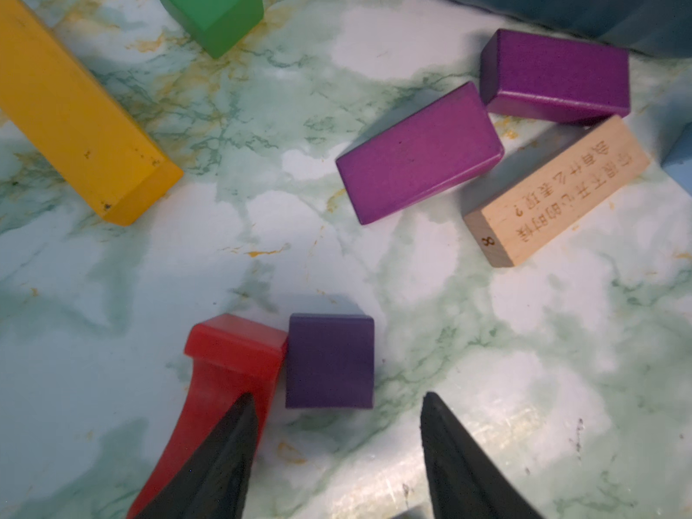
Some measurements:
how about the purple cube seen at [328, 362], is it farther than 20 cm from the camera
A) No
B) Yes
A
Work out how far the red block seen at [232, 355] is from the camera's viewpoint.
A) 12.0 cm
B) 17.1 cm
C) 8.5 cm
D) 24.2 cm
C
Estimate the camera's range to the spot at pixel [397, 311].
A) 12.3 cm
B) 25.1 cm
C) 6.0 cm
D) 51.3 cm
A
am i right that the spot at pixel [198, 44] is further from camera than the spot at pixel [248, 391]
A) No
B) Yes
B
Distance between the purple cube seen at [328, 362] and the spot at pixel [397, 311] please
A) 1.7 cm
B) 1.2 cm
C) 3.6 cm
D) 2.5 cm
C
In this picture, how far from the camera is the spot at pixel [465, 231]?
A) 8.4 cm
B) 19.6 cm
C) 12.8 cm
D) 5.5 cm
C
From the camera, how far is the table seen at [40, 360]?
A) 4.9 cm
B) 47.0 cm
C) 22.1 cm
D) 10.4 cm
D
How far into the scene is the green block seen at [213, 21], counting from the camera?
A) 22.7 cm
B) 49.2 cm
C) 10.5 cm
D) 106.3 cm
C
